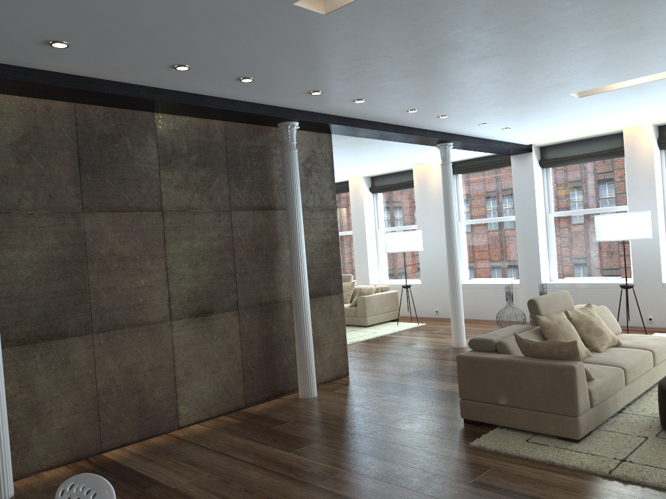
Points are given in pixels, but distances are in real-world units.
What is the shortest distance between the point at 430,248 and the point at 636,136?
13.5 feet

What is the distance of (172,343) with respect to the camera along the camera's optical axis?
527 centimetres

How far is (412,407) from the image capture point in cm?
545

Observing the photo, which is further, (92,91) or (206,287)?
(206,287)

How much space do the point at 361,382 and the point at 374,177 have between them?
6.73 meters

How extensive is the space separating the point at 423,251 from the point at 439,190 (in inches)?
48.6

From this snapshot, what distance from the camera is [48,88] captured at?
4.25m

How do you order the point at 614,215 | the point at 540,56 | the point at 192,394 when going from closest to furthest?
the point at 540,56
the point at 192,394
the point at 614,215

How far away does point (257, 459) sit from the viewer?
4390 millimetres

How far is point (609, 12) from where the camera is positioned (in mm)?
3846

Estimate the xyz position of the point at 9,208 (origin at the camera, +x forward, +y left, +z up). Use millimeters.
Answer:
(4352, 2442, 312)

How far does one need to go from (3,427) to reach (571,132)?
8.00 m

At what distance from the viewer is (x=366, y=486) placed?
3.76 meters

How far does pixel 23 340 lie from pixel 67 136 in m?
1.65

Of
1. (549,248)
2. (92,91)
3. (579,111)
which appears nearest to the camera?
(92,91)

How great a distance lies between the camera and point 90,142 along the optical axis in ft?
15.8

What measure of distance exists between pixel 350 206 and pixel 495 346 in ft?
26.6

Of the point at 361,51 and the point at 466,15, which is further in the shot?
the point at 361,51

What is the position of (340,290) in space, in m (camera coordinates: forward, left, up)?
(6.86, -0.09, -0.49)

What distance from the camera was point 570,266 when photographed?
970cm

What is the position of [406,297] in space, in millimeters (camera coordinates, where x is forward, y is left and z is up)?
(11748, -1490, -987)

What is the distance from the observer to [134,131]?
16.7 feet

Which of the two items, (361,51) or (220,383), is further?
(220,383)
